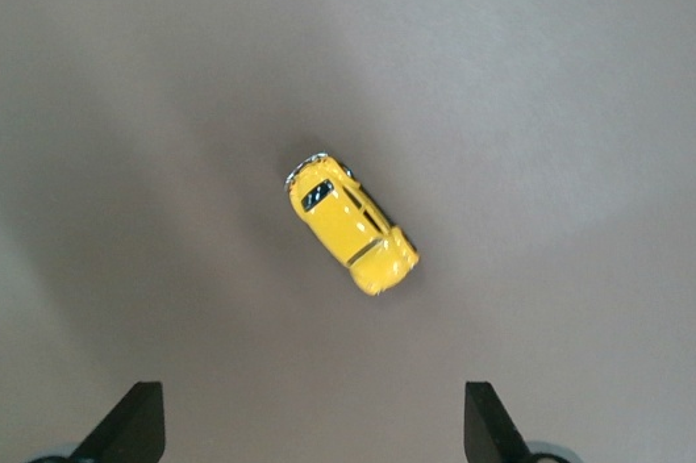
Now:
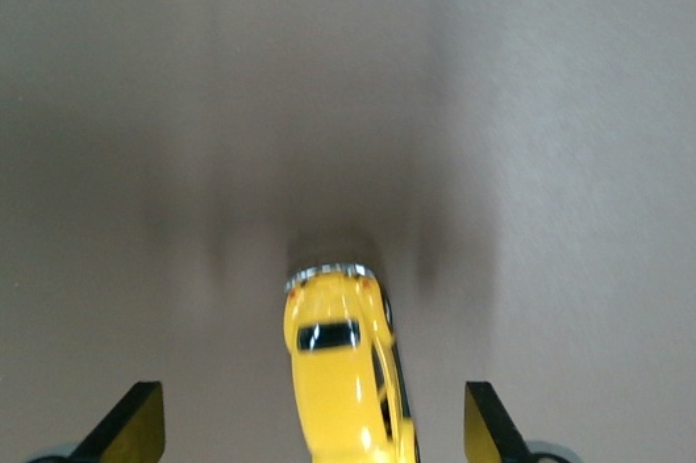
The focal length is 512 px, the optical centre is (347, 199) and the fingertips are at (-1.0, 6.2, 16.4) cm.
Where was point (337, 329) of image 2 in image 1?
[320, 188]
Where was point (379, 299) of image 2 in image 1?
[336, 164]
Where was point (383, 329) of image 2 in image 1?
[347, 178]
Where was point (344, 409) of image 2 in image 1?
[347, 227]
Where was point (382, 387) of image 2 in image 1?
[361, 207]
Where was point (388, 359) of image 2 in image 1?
[359, 193]
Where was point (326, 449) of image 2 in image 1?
[352, 257]
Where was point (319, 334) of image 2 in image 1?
[312, 196]
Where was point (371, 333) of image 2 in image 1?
[339, 182]
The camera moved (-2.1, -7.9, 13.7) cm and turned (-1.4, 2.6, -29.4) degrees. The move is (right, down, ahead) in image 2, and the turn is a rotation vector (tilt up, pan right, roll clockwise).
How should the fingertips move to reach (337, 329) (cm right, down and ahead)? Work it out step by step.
Match in image 1: (320, 188)
Lens distortion: small
Corrected for the turn = (320, 188) rotated by (1.4, -2.6, 29.4) degrees = (310, 158)
Disparity in y = 158 - 329 = -171 px
Pixels from centre = 158 - 199 = -41 px
Depth = (focal length * move down - pixels from centre * move ahead) / disparity = (512 * (-7.9) - (-41) * 13.7) / (-171) = (-4044.8 - (-561.7)) / (-171) = -3483.1 / (-171) = 20.4 cm
Right of the camera = (x - centre x) * depth / focal length = (337 - 347) * 20.4 / 512 = -0.4 cm
Down from the camera = (y - centre y) * depth / focal length = (329 - 199) * 20.4 / 512 = 5.2 cm
From the fingertips = (right, down, depth) - fingertips = (-0.4, 5.2, 20.4) - (-1.0, 6.2, 16.4) = (0.6, -1.0, 4.0) cm
Between the fingers? no
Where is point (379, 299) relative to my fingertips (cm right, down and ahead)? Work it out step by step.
Match in image 1: (336, 164)
Lens distortion: small
Corrected for the turn = (336, 164) rotated by (1.4, -2.6, 29.4) degrees = (336, 145)
Disparity in y = 145 - 299 = -154 px
Pixels from centre = 145 - 199 = -54 px
Depth = (focal length * move down - pixels from centre * move ahead) / disparity = (512 * (-7.9) - (-54) * 13.7) / (-154) = (-4044.8 - (-739.8)) / (-154) = -3305 / (-154) = 21.5 cm
Right of the camera = (x - centre x) * depth / focal length = (379 - 347) * 21.5 / 512 = 1.3 cm
Down from the camera = (y - centre y) * depth / focal length = (299 - 199) * 21.5 / 512 = 4.2 cm
From the fingertips = (right, down, depth) - fingertips = (1.3, 4.2, 21.5) - (-1.0, 6.2, 16.4) = (2.3, -2.0, 5.1) cm
Between the fingers? no
